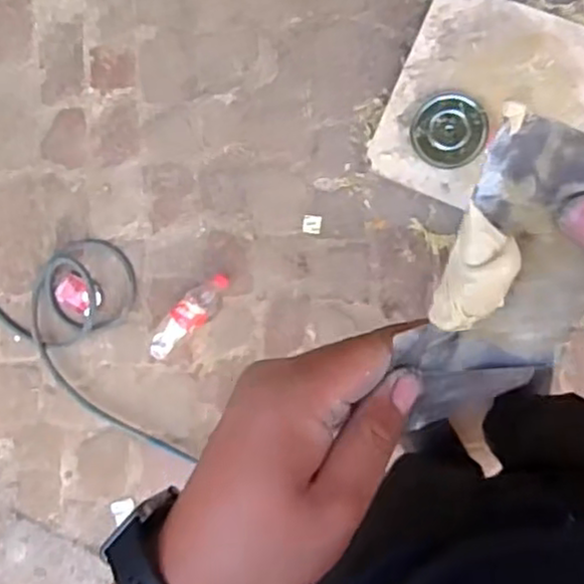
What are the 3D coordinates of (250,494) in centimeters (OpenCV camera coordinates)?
(-1.7, 8.2, 29.7)

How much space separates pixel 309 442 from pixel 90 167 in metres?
1.34

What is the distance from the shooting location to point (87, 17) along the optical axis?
4.921ft

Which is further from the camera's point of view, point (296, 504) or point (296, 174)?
point (296, 174)

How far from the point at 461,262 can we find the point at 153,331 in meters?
1.27

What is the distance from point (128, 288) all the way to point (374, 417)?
4.118 feet

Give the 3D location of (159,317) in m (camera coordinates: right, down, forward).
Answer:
(-0.282, 0.050, 1.522)

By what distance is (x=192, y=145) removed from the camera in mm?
1470

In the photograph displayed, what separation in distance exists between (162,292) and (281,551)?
1.26m

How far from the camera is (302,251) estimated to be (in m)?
1.45

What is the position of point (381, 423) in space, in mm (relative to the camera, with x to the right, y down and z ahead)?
(38, 56, 312)

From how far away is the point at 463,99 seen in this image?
132.4 centimetres

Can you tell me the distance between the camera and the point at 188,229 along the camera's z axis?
4.922ft

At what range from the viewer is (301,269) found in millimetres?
1453

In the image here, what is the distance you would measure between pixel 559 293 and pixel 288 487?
0.476ft

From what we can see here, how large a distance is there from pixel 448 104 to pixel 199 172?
0.52 metres

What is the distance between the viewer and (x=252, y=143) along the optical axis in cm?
145.0

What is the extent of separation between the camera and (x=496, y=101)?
51.48 inches

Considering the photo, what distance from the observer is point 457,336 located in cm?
32.4
